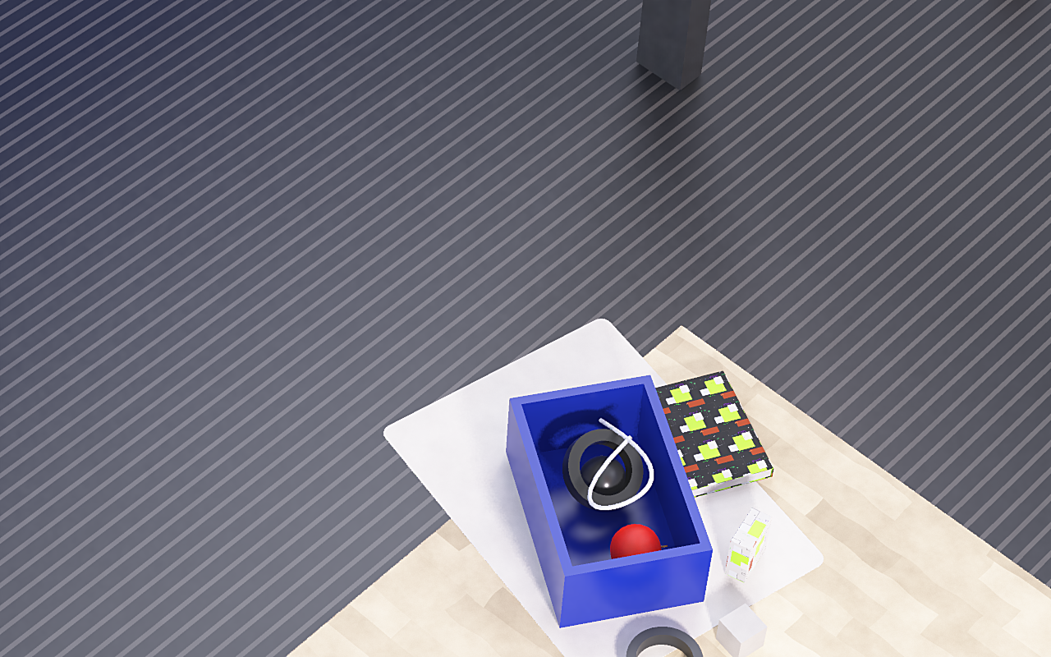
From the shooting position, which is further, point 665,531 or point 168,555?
point 168,555

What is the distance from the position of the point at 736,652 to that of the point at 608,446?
338mm

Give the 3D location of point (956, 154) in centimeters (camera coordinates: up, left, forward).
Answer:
(34.2, -84.9, 516.2)

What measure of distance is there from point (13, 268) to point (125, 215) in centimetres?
23.8

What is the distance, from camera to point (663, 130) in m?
5.166

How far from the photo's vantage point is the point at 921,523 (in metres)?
3.615

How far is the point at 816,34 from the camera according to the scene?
536.4 centimetres

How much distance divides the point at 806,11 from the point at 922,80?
0.959 feet

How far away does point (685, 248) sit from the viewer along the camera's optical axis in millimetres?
4969

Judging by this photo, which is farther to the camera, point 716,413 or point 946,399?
point 946,399

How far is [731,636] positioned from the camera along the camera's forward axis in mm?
3436

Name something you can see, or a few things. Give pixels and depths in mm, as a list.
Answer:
- block (741, 631): 3432 mm
- book (713, 434): 3670 mm

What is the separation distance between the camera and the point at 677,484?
349.6 cm

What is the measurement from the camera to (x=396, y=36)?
5303 mm

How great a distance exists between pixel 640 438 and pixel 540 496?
10.01 inches

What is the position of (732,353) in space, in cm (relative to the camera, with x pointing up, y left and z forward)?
(-4.6, -38.0, 480.8)

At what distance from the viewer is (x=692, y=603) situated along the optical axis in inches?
138.15

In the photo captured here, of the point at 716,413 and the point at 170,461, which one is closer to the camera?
the point at 716,413
